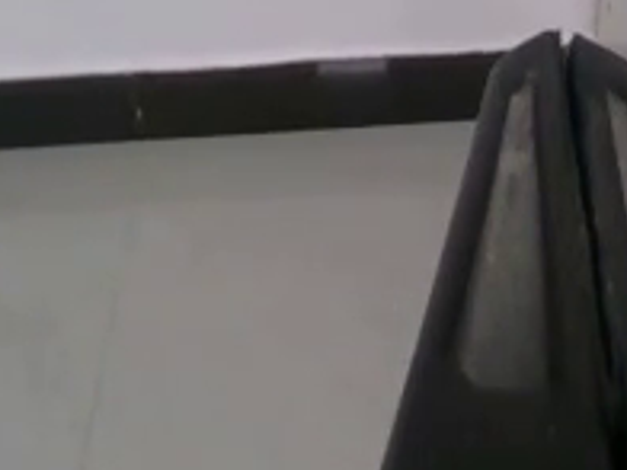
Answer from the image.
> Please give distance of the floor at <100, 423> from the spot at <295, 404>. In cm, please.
11.8 cm
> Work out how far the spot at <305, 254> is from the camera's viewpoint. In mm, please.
744 mm
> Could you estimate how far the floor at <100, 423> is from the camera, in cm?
68.2 cm
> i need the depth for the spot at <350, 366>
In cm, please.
68.7 cm
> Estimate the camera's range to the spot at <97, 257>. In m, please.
0.760 m
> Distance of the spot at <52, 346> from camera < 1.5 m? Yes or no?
yes
